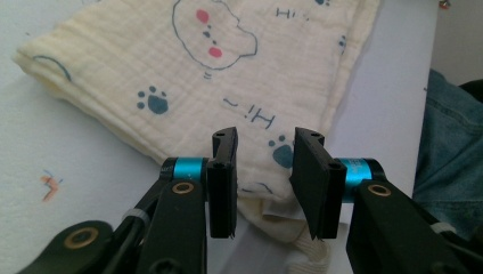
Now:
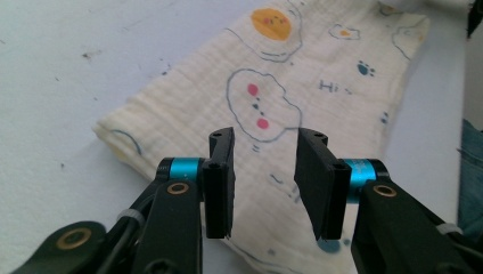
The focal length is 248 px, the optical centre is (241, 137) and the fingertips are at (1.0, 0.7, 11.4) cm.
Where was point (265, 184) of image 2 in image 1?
[218, 108]
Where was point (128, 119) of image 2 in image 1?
[53, 44]
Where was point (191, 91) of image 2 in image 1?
[130, 15]
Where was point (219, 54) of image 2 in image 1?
out of view
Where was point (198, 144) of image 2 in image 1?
[140, 69]
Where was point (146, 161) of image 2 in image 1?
[79, 88]
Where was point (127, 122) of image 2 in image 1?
[51, 47]
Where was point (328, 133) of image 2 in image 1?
[287, 58]
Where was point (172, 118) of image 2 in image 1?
[107, 42]
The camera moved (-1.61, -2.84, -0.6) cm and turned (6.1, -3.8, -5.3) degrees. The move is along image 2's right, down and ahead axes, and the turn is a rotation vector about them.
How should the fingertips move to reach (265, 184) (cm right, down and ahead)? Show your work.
In image 1: (218, 108)
Lens distortion: small
Corrected for the turn = (218, 108) rotated by (-6.1, 3.8, 5.3) degrees = (236, 133)
Parallax in y = 133 - 184 = -51 px
Pixels from centre = 133 - 137 = -4 px
Depth = (focal length * move down - pixels from centre * move ahead) / parallax = (248 * (-2.84) - (-4) * (-0.6)) / (-51) = (-704.32 - 2.4) / (-51) = -706.72 / (-51) = 13.9 cm
Right of the camera = (x - centre x) * depth / focal length = (265 - 241) * 13.9 / 248 = 1.3 cm
Down from the camera = (y - centre y) * depth / focal length = (184 - 137) * 13.9 / 248 = 2.6 cm
Offset = (right, down, depth) - fingertips = (1.3, 2.6, 13.9) - (1.0, 0.7, 11.4) = (0.3, 1.9, 2.5) cm
If I closed now, would that point be between the fingertips? no
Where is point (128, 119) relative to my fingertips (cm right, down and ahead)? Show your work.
In image 1: (53, 44)
Lens distortion: small
Corrected for the turn = (53, 44) rotated by (-6.1, 3.8, 5.3) degrees = (91, 62)
Parallax in y = 62 - 119 = -57 px
Pixels from centre = 62 - 137 = -75 px
Depth = (focal length * move down - pixels from centre * move ahead) / parallax = (248 * (-2.84) - (-75) * (-0.6)) / (-57) = (-704.32 - 45) / (-57) = -749.32 / (-57) = 13.1 cm
Right of the camera = (x - centre x) * depth / focal length = (128 - 241) * 13.1 / 248 = -6.0 cm
Down from the camera = (y - centre y) * depth / focal length = (119 - 137) * 13.1 / 248 = -1.0 cm
Offset = (right, down, depth) - fingertips = (-6.0, -1.0, 13.1) - (1.0, 0.7, 11.4) = (-7.0, -1.7, 1.7) cm
If I closed now, would that point be between the fingertips? no
